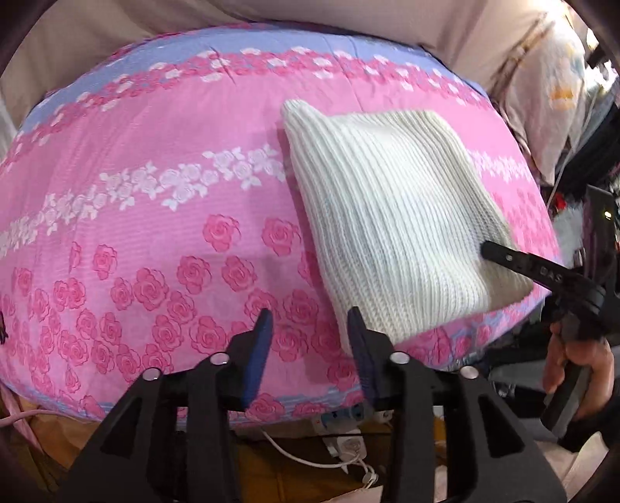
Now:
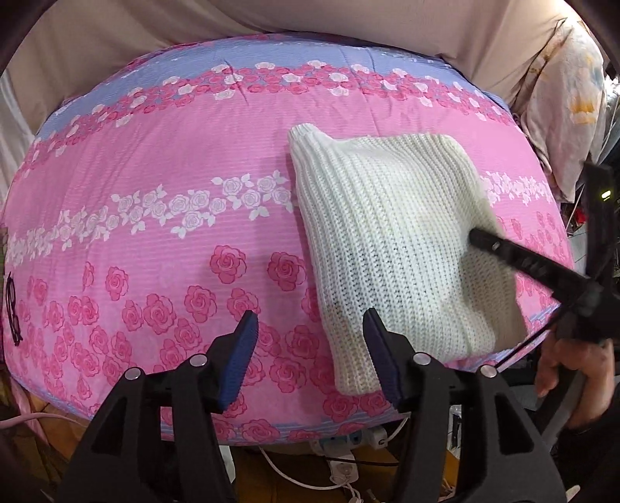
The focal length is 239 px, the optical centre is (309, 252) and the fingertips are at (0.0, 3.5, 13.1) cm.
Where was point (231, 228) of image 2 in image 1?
[224, 197]
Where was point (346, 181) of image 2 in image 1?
[343, 148]
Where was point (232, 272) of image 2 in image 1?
[226, 241]
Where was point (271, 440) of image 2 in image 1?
[276, 417]
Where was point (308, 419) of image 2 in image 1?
[312, 389]
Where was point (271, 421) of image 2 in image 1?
[274, 395]
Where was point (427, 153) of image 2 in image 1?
[411, 126]
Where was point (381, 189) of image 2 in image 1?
[373, 156]
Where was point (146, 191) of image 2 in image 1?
[135, 168]
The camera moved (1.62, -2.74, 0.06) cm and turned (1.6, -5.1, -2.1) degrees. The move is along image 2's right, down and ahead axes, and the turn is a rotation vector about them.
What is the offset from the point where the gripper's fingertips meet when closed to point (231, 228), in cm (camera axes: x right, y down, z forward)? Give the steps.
In image 1: (224, 197)
Lens distortion: too large to triangulate
Depth ≈ 24.1 cm
Right of the camera ≈ -8.2 cm
Down from the camera ≈ -2.6 cm
Offset = (right, down, depth) - fingertips = (-8.2, -2.6, 24.1) - (0.0, 3.5, 13.1) = (-8.2, -6.1, 11.0) cm
Between the fingers? no
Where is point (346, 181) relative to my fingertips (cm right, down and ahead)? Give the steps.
In image 1: (343, 148)
Lens distortion: too large to triangulate
Depth ≈ 19.8 cm
Right of the camera ≈ 3.2 cm
Down from the camera ≈ -6.2 cm
Offset = (right, down, depth) - fingertips = (3.2, -6.2, 19.8) - (0.0, 3.5, 13.1) = (3.2, -9.7, 6.7) cm
Between the fingers? no
